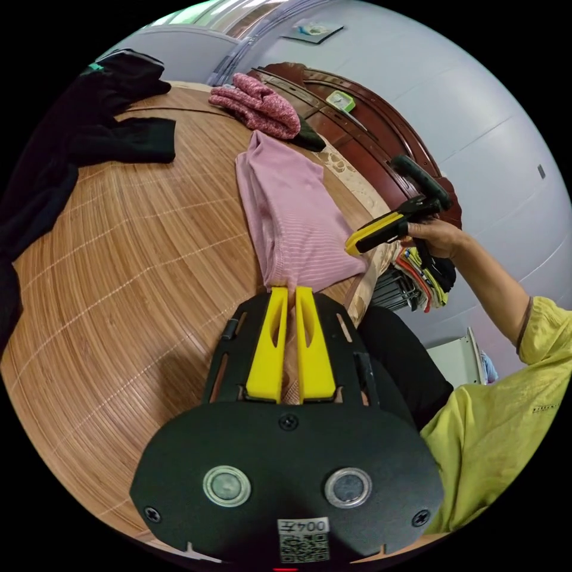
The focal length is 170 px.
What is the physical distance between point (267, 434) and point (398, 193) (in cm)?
148.8

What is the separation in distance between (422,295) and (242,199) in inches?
49.84

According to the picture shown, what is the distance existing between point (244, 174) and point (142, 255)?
0.263m

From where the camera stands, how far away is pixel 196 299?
0.586ft

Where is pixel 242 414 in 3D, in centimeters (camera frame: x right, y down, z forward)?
(-1.6, 4.3, 4.8)

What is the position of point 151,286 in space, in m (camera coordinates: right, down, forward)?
(-0.151, -0.005, 0.150)

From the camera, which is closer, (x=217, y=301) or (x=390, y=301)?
(x=217, y=301)

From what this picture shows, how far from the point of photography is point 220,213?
25.4 centimetres

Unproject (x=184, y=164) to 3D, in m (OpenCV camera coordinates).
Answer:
(-0.213, -0.262, 0.249)

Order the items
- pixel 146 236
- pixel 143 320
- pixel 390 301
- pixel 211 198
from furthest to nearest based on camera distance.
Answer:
pixel 390 301 > pixel 211 198 > pixel 146 236 > pixel 143 320

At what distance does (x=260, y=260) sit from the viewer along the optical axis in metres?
0.252

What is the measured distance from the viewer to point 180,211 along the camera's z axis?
0.209 m

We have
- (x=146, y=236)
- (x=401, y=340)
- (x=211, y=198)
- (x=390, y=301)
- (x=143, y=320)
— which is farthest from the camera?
(x=390, y=301)

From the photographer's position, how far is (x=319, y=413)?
0.049 m

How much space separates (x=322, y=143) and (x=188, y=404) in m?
1.423

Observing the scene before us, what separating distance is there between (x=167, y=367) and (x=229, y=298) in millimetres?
109

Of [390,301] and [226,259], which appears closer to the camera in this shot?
[226,259]

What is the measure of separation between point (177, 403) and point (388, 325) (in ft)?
1.624

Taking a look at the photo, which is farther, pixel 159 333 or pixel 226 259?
pixel 226 259

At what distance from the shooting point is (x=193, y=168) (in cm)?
25.9

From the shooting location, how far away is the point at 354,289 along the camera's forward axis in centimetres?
40.3

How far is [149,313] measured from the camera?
14.0cm

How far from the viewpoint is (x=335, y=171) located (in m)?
0.970
